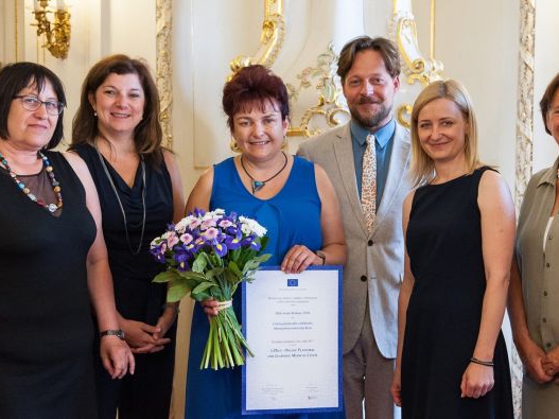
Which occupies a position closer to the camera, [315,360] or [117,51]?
[315,360]

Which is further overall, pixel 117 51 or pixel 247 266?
pixel 117 51

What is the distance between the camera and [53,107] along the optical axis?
2.41m

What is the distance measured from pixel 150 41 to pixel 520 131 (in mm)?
1902

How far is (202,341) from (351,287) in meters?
0.59

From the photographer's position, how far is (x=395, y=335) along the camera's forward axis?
2.96 meters

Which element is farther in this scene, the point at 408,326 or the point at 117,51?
the point at 117,51

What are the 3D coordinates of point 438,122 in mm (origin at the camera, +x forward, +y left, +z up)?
(2466, -490, 268)

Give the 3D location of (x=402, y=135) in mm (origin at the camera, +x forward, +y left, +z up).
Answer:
(3058, -470, 283)

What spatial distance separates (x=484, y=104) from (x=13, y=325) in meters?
2.48

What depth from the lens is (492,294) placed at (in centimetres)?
233

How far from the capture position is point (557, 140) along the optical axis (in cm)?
248

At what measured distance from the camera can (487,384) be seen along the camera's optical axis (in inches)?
92.0

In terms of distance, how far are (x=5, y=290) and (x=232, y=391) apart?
2.78 ft

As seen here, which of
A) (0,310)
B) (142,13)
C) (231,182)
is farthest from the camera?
(142,13)

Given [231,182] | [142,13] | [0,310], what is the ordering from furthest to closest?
[142,13], [231,182], [0,310]

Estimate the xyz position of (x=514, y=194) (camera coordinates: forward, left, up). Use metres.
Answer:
(3.77, -1.11, 0.07)

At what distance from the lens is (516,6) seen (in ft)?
12.5

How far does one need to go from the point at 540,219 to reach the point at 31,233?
5.03 ft

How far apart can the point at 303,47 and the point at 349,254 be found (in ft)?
4.28

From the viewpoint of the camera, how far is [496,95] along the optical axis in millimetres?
3824

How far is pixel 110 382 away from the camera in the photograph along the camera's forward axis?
283cm

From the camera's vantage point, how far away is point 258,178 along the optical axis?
9.26ft
